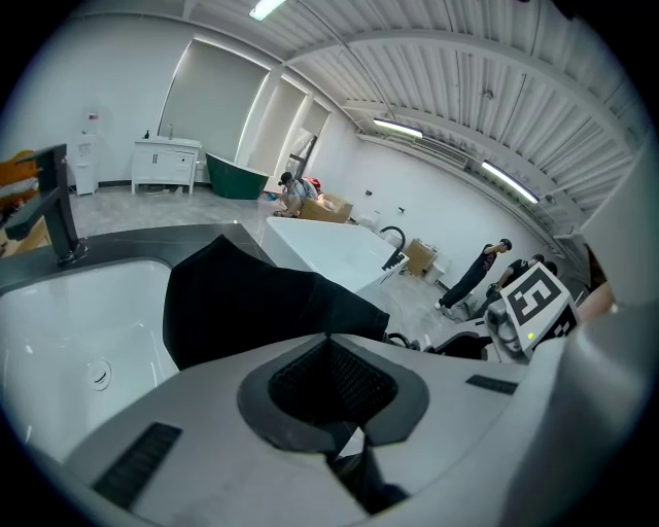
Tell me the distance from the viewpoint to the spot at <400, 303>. It's roughly 206.2 centimetres from the lens.
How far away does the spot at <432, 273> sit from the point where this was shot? The depth is 325.3 centimetres.
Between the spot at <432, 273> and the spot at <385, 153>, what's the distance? Around 358.8 centimetres, point to point.
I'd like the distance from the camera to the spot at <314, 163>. I'd estimate 389.0 centimetres.
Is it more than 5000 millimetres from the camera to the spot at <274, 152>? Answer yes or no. No
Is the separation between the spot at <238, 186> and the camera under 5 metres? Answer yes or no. Yes
